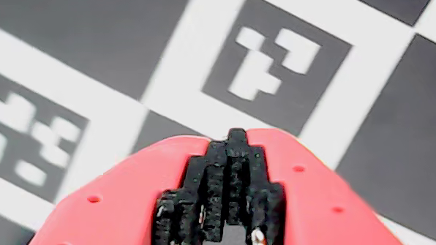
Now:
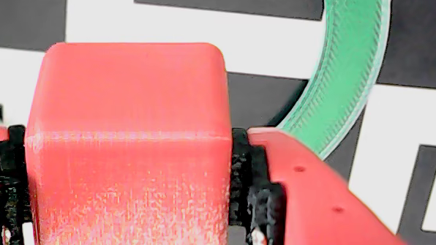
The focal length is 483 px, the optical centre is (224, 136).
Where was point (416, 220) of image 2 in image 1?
out of view
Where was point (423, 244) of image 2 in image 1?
out of view
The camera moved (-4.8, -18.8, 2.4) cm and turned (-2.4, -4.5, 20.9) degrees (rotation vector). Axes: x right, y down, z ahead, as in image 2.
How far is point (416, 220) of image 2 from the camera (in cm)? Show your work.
In image 1: out of view, so can't triangulate
Depth by eye: about 8.9 cm
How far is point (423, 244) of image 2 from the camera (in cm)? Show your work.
In image 1: out of view, so can't triangulate
Depth by eye: about 9.1 cm
